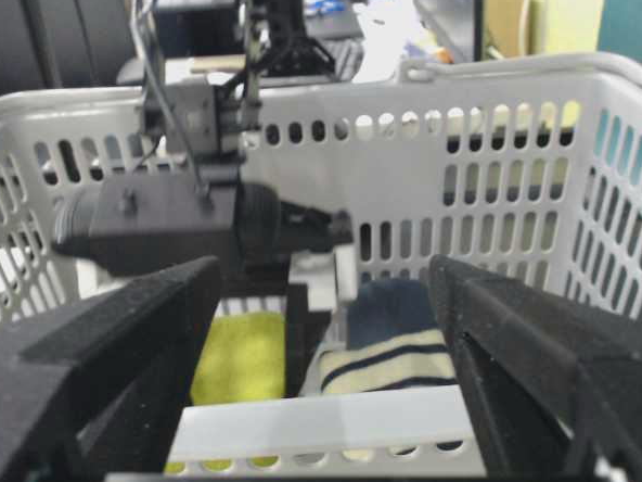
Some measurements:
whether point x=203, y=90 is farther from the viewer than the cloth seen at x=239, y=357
no
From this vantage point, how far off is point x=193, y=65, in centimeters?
Maybe 32.3 centimeters.
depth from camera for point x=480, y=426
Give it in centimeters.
12.4 centimeters or so.
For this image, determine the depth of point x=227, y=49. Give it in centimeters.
Depth: 32.4 centimeters.
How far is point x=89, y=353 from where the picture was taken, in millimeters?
90 millimeters from the camera.
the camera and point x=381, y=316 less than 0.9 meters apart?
yes
